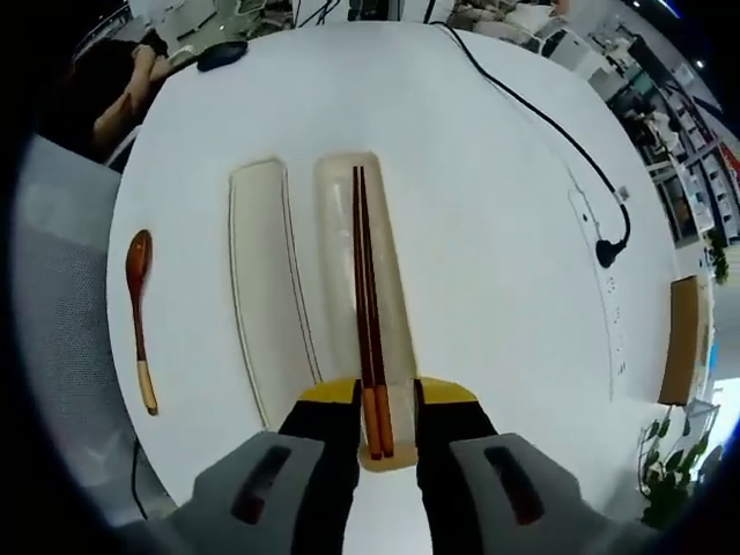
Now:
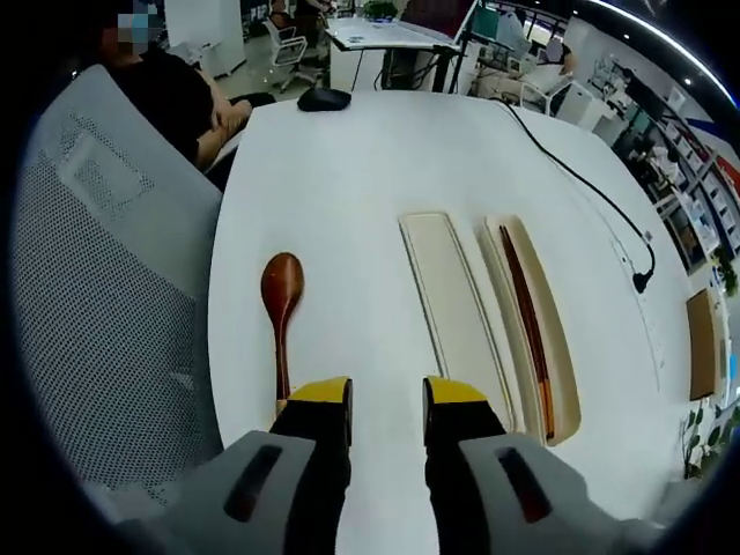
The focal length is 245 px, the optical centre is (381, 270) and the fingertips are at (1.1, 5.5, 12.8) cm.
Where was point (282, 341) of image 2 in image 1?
[137, 313]
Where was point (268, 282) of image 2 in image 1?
[130, 261]
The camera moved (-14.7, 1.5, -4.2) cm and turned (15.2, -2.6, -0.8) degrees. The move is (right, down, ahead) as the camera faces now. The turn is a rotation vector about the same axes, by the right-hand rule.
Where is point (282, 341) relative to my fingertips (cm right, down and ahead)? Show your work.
Same point in image 1: (137, 313)
Lens distortion: too large to triangulate
Depth by eye ≈ 17.8 cm
Right of the camera ≈ -7.9 cm
Down from the camera ≈ 5.7 cm
From the fingertips = (right, down, depth) - fingertips = (-7.9, 5.7, 17.8) - (1.1, 5.5, 12.8) = (-9.0, 0.2, 5.0) cm
Is that point where the fingertips would close? no
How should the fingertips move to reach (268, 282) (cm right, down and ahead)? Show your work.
Same point in image 1: (130, 261)
Lens distortion: too large to triangulate
Depth by eye ≈ 19.4 cm
Right of the camera ≈ -9.7 cm
Down from the camera ≈ 1.1 cm
From the fingertips = (right, down, depth) - fingertips = (-9.7, 1.1, 19.4) - (1.1, 5.5, 12.8) = (-10.8, -4.4, 6.6) cm
Is that point where the fingertips would close? no
